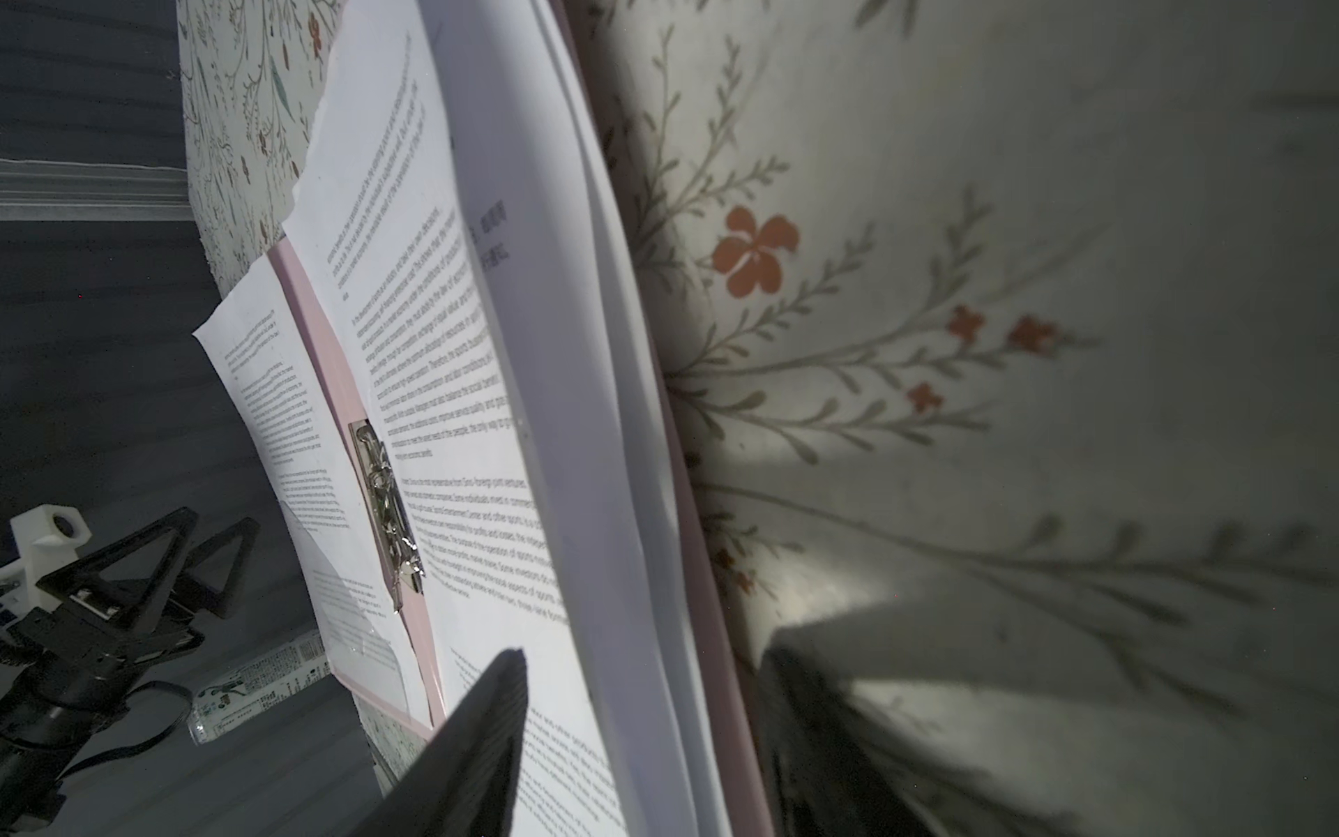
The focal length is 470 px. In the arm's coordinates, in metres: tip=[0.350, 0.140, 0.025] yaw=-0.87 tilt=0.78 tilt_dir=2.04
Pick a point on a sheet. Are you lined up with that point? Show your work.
Sheet: pixel (248, 338)
Spot straight below the gripper: (679, 641)
Offset right in the image ≈ -0.396 m
Offset up in the image ≈ 0.019 m
Image right, in the arm's axes = (cos(yaw), sin(yaw)) = (cos(-0.87), sin(-0.87)) = (0.645, -0.764)
Image up, in the arm's axes = (-sin(yaw), cos(yaw)) = (0.764, 0.645)
Move = offset right × image right + offset up × image up = -0.396 × (0.645, -0.764) + 0.019 × (0.764, 0.645) = (-0.241, 0.315) m
Goal = tip + move = (0.350, 0.140) + (-0.241, 0.315) = (0.109, 0.455) m
Length of the move = √((-0.241)² + 0.315²) = 0.397 m
Lined up (within 0.02 m)? 0.397 ≥ 0.02, so no
